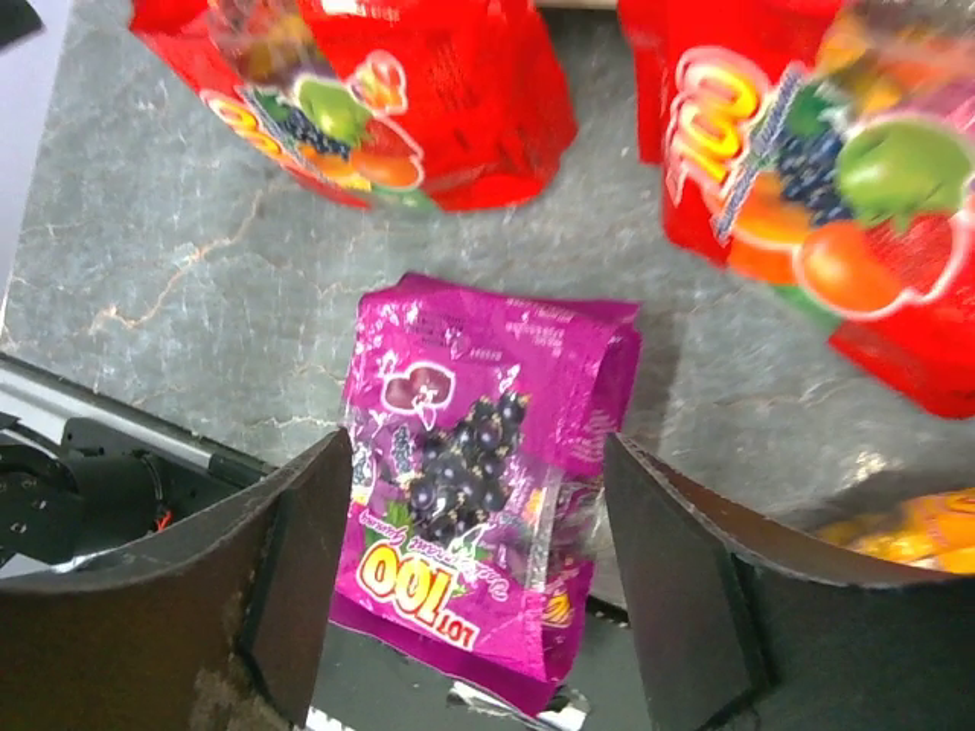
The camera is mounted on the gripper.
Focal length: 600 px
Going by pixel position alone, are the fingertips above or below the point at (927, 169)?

below

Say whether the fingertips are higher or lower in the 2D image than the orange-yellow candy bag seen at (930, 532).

higher

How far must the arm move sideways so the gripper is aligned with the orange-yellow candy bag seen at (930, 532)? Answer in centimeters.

14.8 cm right

